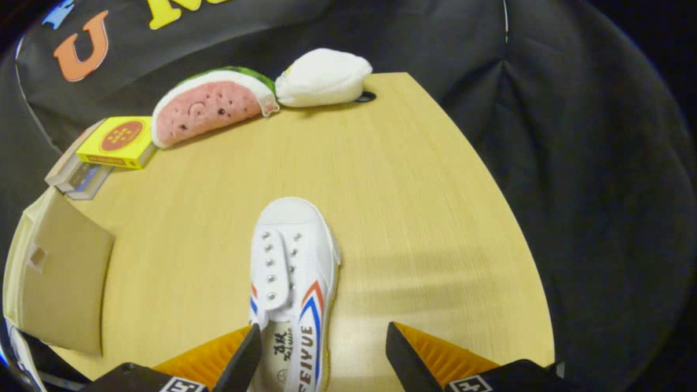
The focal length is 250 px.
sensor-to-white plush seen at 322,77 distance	0.41m.
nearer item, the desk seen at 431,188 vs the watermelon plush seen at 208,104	The desk.
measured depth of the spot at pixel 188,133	0.45m.
